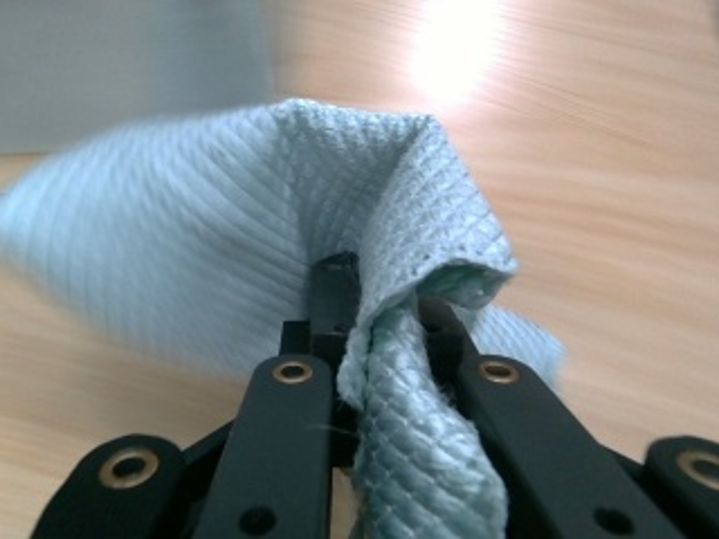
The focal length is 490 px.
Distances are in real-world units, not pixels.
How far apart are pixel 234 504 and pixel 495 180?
0.536ft

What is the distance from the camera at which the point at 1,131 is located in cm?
15.7

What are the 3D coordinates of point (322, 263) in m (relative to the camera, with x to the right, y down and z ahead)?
(-0.009, -0.001, 0.115)

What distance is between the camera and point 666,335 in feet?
0.55

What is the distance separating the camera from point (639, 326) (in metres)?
0.17

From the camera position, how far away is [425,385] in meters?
0.07

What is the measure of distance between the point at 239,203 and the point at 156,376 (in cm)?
5.3

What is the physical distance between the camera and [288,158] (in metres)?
0.11

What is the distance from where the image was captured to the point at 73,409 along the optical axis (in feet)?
0.39

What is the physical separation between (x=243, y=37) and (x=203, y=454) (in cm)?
18.7

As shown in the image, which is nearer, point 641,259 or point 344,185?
point 344,185

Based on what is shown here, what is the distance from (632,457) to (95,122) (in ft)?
0.66

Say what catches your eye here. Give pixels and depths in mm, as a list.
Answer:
- cloth (246, 236): 111 mm

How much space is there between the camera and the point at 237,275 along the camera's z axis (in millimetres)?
112

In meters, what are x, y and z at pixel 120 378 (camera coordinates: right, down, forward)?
(-0.064, 0.029, 0.126)

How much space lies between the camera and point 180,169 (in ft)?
0.35

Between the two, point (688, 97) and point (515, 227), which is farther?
point (688, 97)

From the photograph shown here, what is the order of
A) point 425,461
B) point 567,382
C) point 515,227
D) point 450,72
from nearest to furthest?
point 425,461 → point 567,382 → point 515,227 → point 450,72
